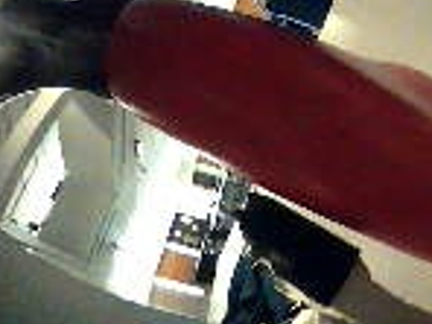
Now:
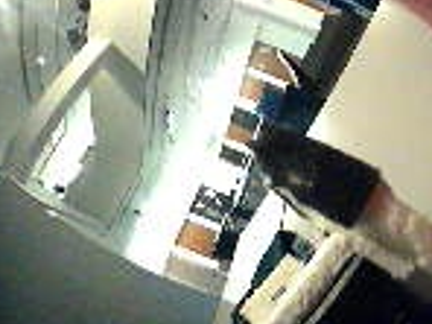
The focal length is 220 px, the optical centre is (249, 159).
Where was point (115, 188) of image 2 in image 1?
[90, 222]
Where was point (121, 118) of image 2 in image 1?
[90, 151]
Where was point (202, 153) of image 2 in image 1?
[175, 180]
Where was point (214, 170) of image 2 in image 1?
[188, 196]
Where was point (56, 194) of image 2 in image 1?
[31, 231]
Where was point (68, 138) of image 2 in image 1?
[39, 174]
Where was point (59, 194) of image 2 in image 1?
[34, 231]
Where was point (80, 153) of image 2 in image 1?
[51, 189]
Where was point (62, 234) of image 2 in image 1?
[41, 271]
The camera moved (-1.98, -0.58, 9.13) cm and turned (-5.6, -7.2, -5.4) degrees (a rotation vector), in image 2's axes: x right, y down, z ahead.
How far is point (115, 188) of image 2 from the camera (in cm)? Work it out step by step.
Same point in image 1: (90, 222)
Lens distortion: too large to triangulate
Depth ≈ 436.7 cm
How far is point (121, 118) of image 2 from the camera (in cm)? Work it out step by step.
Same point in image 1: (90, 151)
Lens distortion: too large to triangulate
Depth ≈ 418.6 cm
